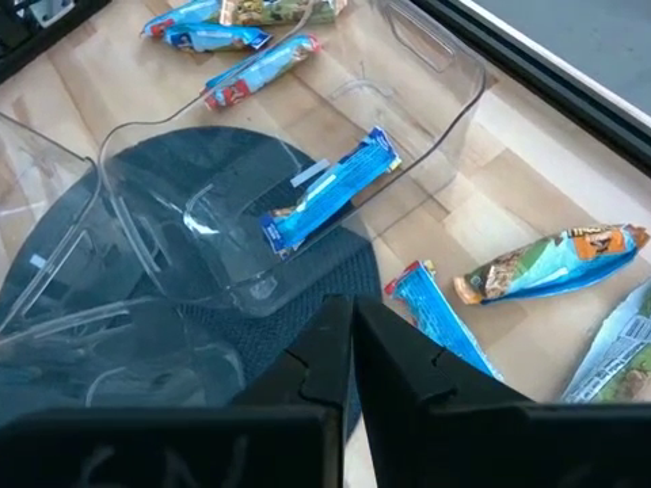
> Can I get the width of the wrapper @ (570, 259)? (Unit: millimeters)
About 40 mm
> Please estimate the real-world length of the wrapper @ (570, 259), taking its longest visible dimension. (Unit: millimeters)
About 129 mm
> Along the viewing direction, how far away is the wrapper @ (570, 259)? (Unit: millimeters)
About 306 mm
